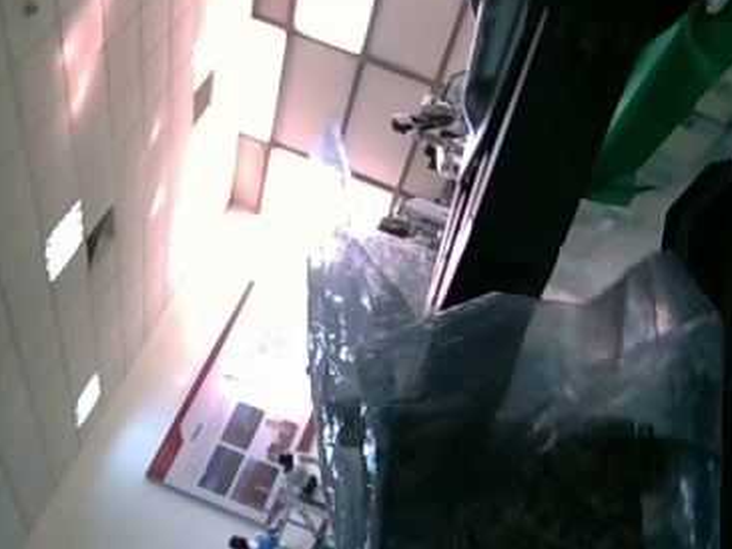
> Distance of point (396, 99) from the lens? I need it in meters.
about 8.98 m
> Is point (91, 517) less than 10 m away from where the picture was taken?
yes
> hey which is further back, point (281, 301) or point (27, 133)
point (281, 301)
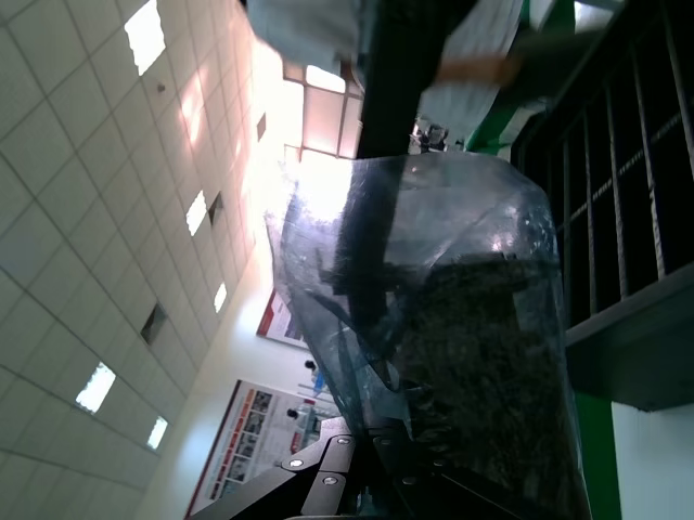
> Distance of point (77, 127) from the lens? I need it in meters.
about 3.71 m
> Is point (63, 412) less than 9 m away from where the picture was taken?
yes
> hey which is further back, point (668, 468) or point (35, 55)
point (35, 55)
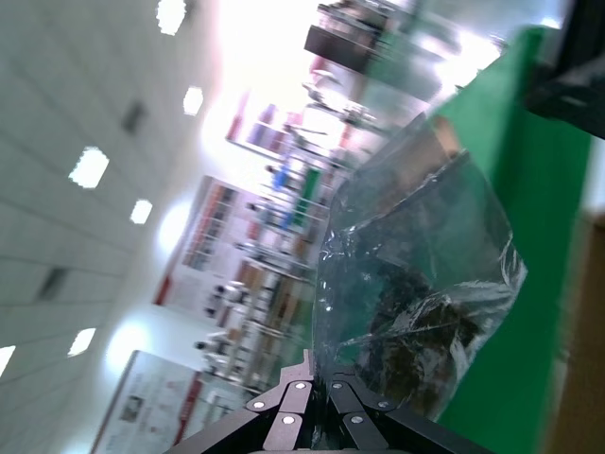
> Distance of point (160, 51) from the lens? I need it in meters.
about 5.78 m
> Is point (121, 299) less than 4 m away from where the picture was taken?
no
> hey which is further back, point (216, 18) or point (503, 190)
point (216, 18)
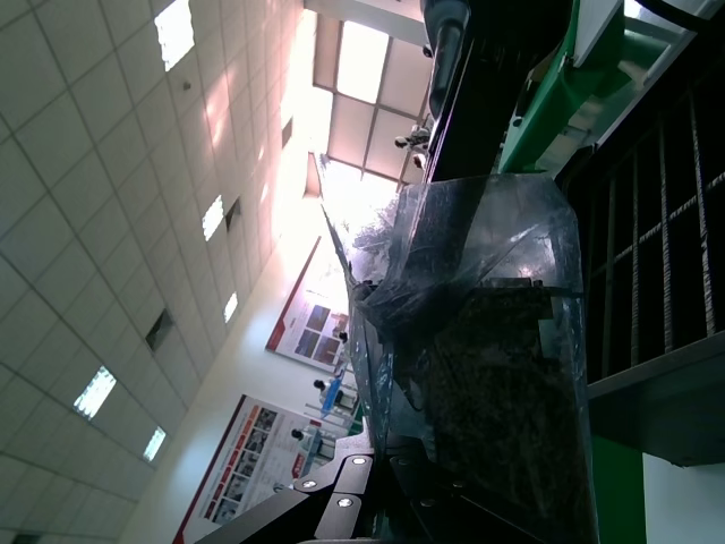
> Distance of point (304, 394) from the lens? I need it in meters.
about 8.16 m
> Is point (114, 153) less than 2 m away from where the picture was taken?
no
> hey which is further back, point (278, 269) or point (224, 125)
point (278, 269)
